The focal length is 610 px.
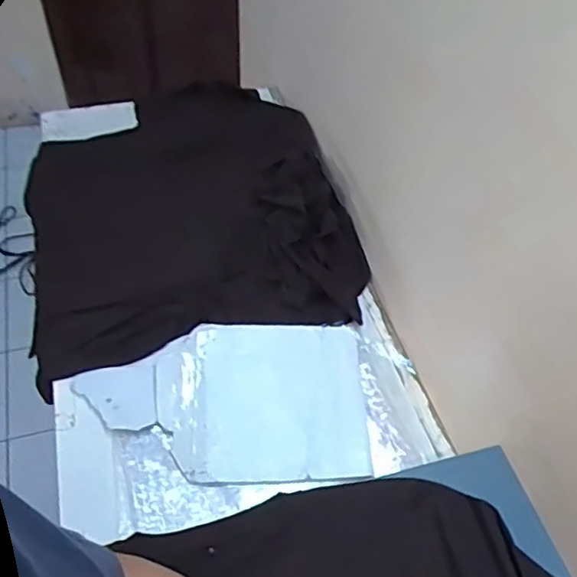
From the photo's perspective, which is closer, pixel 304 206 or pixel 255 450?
pixel 255 450

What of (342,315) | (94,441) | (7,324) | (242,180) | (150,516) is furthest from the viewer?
(7,324)

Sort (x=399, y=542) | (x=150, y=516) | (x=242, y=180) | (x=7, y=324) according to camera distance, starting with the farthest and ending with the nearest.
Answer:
(x=7, y=324) > (x=242, y=180) > (x=150, y=516) > (x=399, y=542)

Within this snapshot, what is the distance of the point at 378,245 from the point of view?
1.243 meters

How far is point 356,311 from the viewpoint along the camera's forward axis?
3.604ft

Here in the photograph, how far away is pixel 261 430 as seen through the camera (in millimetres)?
913

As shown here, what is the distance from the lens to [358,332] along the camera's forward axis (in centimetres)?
104.8

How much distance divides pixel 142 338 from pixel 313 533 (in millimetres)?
453

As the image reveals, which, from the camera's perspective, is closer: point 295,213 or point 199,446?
point 199,446

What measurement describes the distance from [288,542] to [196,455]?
0.241 meters

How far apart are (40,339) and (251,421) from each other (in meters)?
0.417

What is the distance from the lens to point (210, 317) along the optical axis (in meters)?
1.014

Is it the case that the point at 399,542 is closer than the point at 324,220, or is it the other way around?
the point at 399,542

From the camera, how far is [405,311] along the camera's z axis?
1248 mm

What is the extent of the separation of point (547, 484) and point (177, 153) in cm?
96.5

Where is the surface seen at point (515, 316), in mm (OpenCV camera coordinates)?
(404, 50, 1093)

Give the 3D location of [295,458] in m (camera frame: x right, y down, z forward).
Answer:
(0.011, 0.246, 0.888)

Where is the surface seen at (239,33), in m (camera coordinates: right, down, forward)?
(-0.179, -0.927, 2.229)

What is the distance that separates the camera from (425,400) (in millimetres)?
988

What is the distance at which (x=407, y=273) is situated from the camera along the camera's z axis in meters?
1.261

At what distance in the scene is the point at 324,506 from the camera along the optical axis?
70.8 centimetres

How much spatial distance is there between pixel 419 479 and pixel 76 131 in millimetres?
1084

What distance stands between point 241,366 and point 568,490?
492mm
